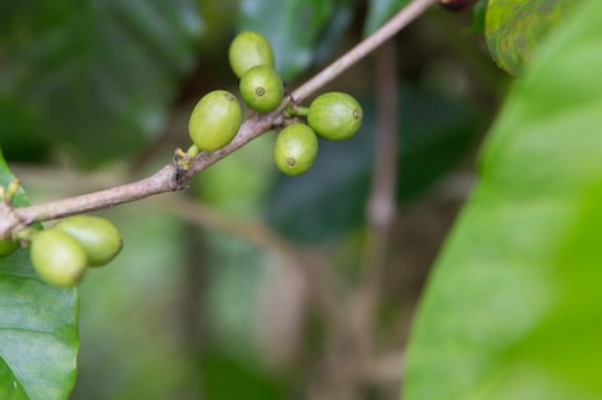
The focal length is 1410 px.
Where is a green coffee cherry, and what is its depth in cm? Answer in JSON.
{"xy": [93, 238], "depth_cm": 31.0}
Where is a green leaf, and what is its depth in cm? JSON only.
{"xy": [102, 20], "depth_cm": 57.3}
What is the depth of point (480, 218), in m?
0.261
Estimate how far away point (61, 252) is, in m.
0.302
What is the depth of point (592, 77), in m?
0.250
